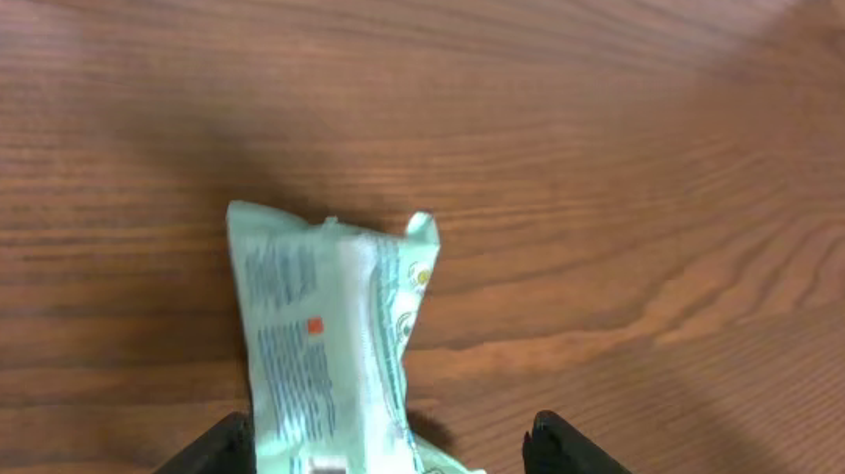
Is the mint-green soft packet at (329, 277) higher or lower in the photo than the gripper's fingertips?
Higher

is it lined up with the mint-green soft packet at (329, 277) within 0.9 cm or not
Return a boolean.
False

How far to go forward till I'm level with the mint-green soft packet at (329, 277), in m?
0.079

